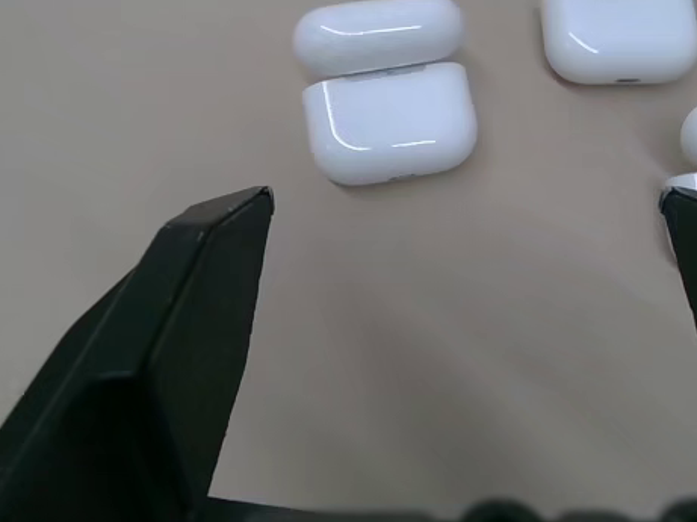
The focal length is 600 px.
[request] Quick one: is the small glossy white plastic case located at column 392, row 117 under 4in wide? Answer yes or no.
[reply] yes
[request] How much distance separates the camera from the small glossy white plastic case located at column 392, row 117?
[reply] roughly 6.5in
